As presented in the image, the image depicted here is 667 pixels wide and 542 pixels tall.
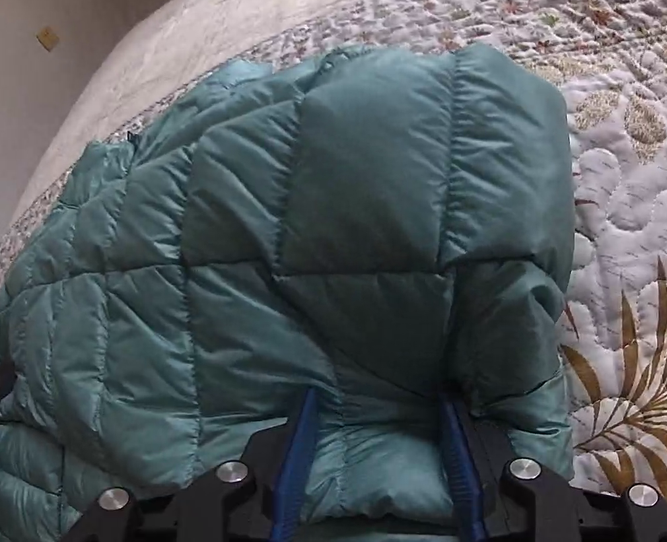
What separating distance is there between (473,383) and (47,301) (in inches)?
7.97

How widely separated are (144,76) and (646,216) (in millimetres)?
565

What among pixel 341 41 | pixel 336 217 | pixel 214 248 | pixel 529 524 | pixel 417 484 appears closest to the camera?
pixel 529 524

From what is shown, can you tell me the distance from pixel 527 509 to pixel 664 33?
0.819 feet

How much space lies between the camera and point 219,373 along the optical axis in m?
0.123

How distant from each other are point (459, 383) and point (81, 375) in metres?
0.152

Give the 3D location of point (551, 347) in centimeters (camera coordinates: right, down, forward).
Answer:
(5.4, 1.9, 8.8)

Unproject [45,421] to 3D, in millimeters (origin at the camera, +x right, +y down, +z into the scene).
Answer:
(-149, 73, 157)

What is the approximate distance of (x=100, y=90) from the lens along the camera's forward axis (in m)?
0.584

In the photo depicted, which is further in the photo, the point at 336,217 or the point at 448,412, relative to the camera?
the point at 336,217

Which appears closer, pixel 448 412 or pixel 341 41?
pixel 448 412

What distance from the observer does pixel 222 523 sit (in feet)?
0.195

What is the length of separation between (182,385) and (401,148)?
104mm

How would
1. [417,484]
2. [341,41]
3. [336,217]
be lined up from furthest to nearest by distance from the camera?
[341,41]
[336,217]
[417,484]

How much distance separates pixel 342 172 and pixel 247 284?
4.6 cm

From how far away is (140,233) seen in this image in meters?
0.155

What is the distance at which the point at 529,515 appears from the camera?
0.057 meters

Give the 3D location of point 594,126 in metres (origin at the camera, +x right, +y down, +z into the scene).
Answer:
(0.113, -0.066, 0.143)

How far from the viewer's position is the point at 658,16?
14.5 centimetres

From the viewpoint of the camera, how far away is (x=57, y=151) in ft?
1.733

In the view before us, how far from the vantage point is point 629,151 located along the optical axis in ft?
0.429

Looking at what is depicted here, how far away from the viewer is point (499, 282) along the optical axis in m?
0.092

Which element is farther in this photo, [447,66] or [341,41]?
[341,41]
